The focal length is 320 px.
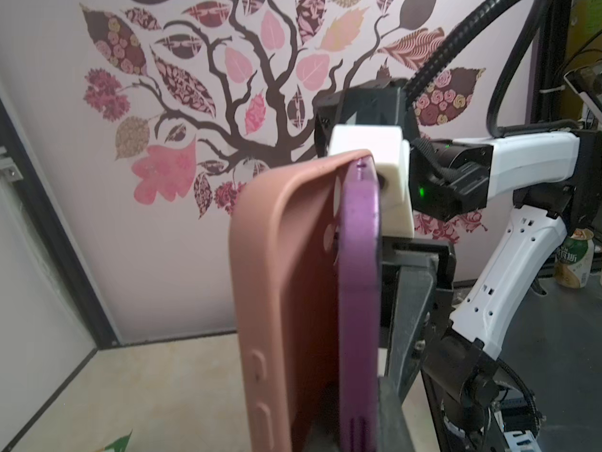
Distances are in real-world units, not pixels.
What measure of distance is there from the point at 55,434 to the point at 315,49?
771mm

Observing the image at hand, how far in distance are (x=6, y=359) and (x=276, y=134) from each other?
640 mm

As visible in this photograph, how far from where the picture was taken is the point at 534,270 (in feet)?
1.217

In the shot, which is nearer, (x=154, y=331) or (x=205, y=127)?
(x=205, y=127)

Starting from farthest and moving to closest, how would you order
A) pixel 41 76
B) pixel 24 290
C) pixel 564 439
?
pixel 24 290 > pixel 41 76 > pixel 564 439

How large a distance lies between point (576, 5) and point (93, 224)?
102.4cm

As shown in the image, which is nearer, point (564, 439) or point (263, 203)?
point (263, 203)

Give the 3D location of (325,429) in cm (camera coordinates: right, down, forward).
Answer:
(0.6, 4.2, 7.3)

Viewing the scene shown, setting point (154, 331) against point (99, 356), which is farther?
point (154, 331)

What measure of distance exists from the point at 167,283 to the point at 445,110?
712mm

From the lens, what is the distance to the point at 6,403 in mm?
689

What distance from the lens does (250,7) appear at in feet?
1.860

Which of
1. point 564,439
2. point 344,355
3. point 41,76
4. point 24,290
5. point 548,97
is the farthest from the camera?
point 24,290

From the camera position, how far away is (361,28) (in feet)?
1.803

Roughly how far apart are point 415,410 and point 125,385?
55.6 centimetres

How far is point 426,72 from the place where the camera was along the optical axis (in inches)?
5.82

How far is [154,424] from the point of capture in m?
0.599

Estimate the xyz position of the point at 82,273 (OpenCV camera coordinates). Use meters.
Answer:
(-0.485, 0.100, 0.827)

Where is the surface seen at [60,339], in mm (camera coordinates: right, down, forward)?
(-511, 230, 803)

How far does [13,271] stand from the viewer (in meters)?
0.736

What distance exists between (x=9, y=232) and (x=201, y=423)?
20.49 inches

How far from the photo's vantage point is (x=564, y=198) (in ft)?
1.163

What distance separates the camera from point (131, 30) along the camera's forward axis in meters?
0.613
